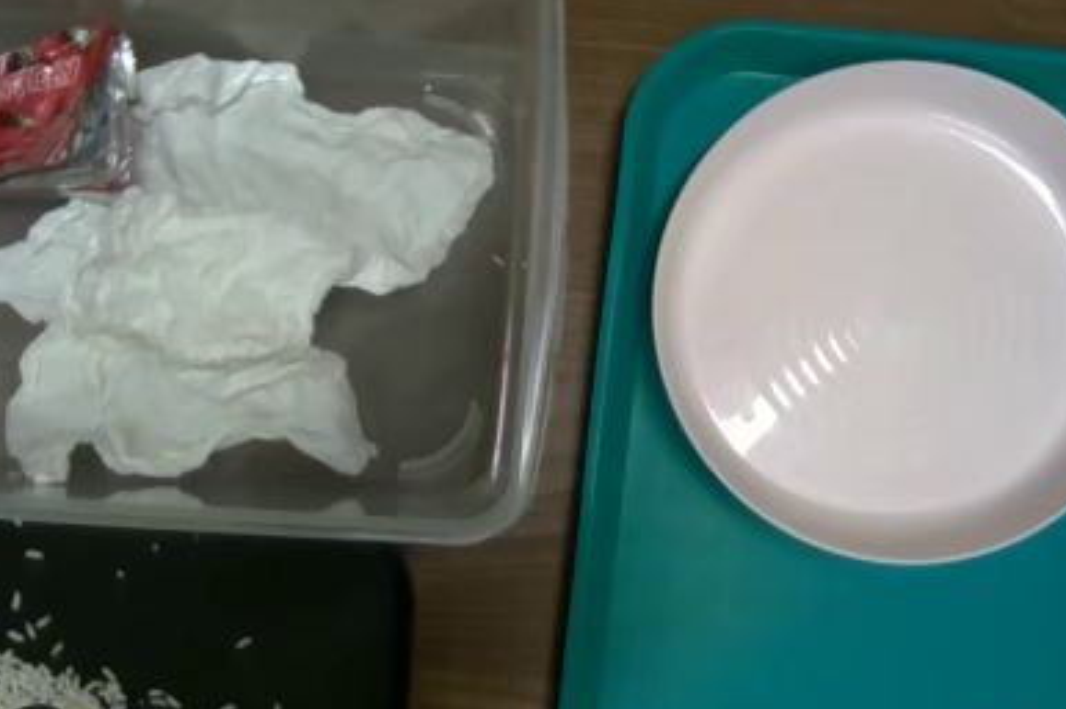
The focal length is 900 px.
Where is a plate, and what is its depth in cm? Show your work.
Pixel: (909, 271)
Edge pixels: (908, 62), (908, 561)
Span in the image = 561 − 62 = 499 px
True span ≈ 18.6 cm
Depth = focal length × true span / span in the image = 900 × 18.6 / 499 = 33.5 cm
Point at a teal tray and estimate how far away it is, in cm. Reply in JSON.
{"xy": [780, 663], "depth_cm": 34.7}
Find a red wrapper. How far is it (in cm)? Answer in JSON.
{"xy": [20, 131], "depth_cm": 31.7}
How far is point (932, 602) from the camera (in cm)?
34.7
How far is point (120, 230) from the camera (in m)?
0.314
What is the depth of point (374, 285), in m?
0.324
